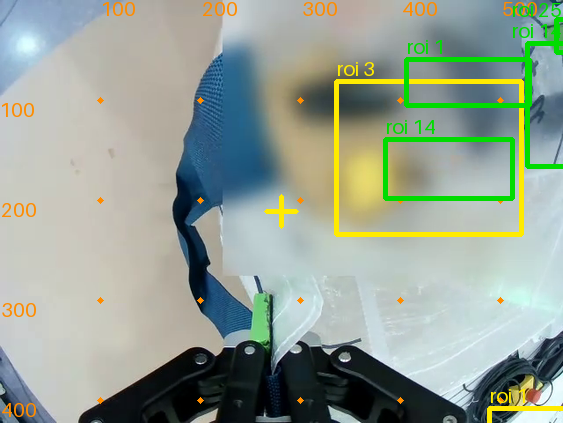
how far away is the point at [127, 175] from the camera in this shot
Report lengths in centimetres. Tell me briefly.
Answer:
Roughly 35.5 cm.
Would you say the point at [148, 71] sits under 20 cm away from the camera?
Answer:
No.
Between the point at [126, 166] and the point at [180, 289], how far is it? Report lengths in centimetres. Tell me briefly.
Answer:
Approximately 16.3 cm.
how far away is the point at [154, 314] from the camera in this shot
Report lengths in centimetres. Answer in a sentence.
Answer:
The depth is 37.3 cm.
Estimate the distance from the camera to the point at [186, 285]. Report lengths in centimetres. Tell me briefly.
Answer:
Roughly 37.6 cm.
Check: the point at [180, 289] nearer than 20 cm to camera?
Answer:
No.
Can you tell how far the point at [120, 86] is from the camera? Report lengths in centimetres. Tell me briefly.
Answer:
Around 34.4 cm.
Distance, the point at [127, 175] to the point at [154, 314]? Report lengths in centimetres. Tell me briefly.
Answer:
roughly 17.5 cm
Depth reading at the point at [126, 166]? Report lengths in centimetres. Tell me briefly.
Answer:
Roughly 35.4 cm.
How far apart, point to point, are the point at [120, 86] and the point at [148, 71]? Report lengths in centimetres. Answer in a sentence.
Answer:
They're about 4.0 cm apart.
